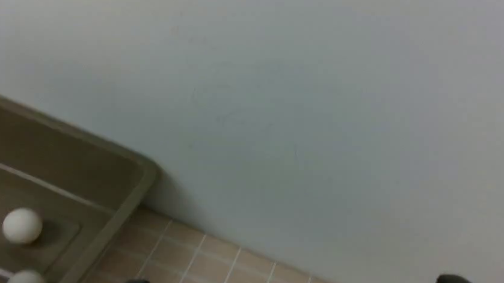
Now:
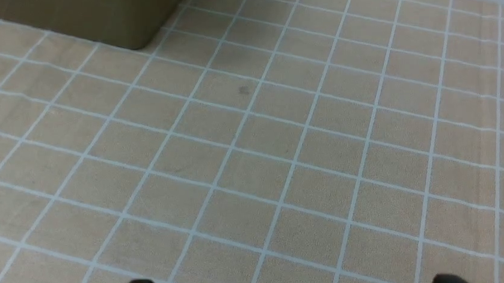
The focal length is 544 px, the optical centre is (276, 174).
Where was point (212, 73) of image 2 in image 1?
out of view
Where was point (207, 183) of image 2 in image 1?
out of view
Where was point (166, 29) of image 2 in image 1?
out of view
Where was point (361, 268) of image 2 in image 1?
out of view
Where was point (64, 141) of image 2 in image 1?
out of view
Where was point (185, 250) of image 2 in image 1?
out of view
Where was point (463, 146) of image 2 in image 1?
out of view
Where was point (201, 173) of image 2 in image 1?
out of view
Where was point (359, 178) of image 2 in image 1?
out of view
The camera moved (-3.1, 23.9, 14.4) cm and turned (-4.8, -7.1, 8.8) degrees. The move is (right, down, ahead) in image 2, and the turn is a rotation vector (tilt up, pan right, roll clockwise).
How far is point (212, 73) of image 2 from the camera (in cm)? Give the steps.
Match in image 1: out of view, so can't triangulate
Depth ≈ 45.6 cm
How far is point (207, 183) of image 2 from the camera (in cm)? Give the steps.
Match in image 1: out of view, so can't triangulate
Depth ≈ 38.0 cm
